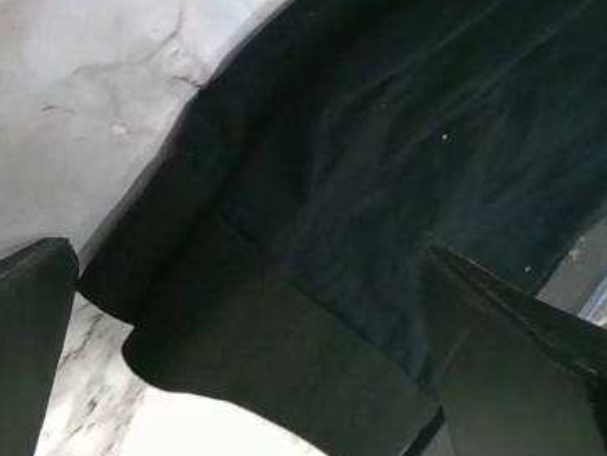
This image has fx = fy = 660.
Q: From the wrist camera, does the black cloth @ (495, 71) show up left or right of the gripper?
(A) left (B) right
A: (B)
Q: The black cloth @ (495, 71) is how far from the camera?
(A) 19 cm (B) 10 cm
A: (A)
